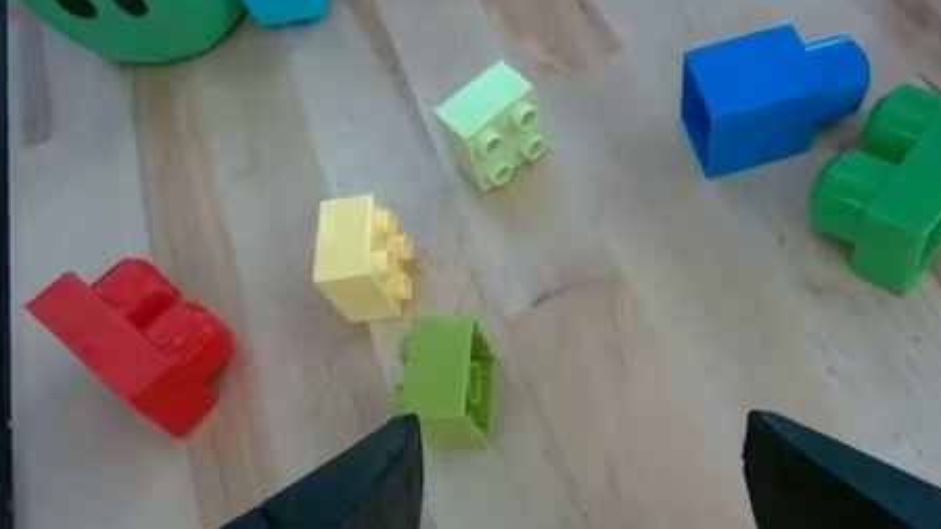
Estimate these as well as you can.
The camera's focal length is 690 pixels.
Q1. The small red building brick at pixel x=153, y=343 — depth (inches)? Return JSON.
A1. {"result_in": 8.7}

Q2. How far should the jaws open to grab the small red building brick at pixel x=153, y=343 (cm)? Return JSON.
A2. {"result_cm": 4.1}

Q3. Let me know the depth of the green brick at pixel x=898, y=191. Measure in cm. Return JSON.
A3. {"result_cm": 19.6}

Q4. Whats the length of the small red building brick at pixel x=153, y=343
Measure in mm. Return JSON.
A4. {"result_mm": 66}

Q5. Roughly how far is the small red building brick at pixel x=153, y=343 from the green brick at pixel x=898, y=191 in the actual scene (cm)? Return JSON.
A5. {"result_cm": 23.5}

